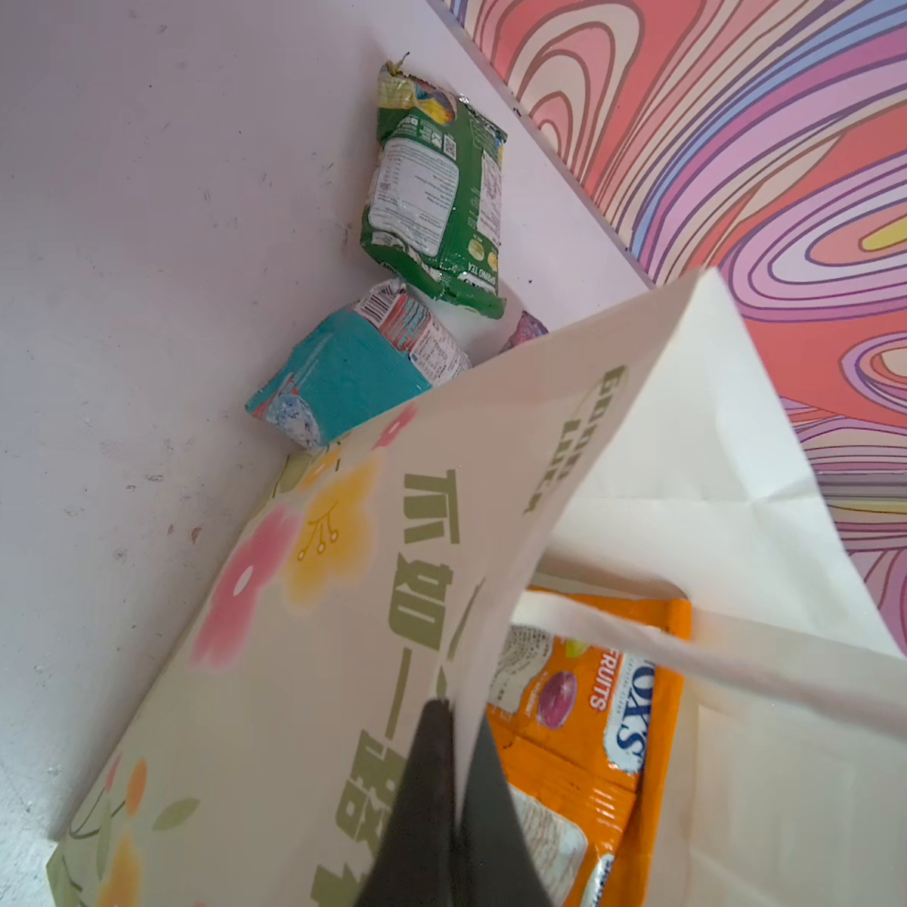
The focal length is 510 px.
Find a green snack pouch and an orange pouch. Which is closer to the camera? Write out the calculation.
Green snack pouch: pixel (430, 215), depth ≈ 34.2 cm
Orange pouch: pixel (581, 704), depth ≈ 19.8 cm
Compare the depths: 19.8 < 34.2
Answer: orange pouch
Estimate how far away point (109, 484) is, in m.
0.252
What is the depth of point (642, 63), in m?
0.422
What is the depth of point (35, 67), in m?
0.243
